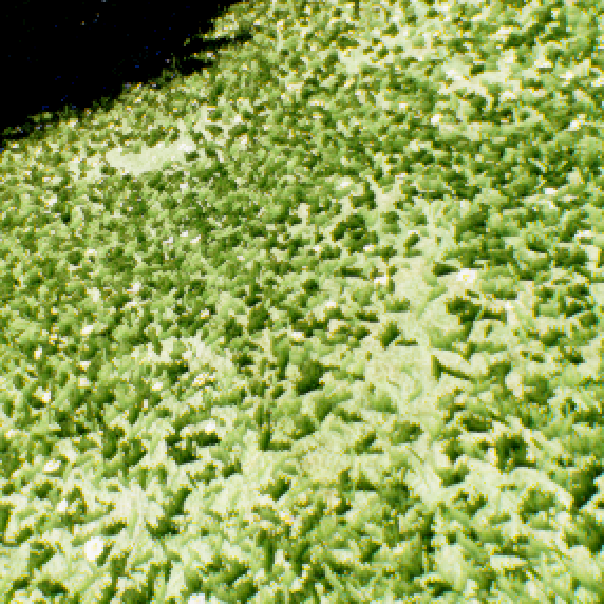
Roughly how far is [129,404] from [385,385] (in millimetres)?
1243

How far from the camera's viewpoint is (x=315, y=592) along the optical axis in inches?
85.1

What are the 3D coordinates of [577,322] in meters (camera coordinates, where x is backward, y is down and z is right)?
(-2.99, 0.05, 1.07)

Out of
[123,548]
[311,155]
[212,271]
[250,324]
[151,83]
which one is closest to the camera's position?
[123,548]

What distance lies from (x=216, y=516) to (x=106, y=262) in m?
2.33

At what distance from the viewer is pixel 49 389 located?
11.7 feet

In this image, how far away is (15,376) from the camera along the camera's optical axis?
375 cm

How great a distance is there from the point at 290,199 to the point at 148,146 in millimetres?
1905

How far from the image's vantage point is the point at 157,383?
332 centimetres

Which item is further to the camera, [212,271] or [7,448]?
[212,271]

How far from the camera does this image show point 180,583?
257 centimetres

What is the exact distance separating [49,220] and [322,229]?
246 centimetres

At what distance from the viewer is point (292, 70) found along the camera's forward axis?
18.8ft

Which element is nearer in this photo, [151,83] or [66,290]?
[66,290]

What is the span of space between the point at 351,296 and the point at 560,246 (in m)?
0.97

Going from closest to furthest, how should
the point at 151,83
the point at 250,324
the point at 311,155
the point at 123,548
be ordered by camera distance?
the point at 123,548
the point at 250,324
the point at 311,155
the point at 151,83

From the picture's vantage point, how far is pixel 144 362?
349 cm

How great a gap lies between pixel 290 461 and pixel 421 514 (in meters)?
0.60

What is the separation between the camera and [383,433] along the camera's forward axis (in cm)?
279

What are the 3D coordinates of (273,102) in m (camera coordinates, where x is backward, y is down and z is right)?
(-5.30, -1.62, -0.25)

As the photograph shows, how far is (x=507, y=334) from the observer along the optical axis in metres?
3.04

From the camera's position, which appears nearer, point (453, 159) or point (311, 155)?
point (453, 159)

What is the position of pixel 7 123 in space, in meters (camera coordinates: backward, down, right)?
(-7.63, -2.19, -3.63)
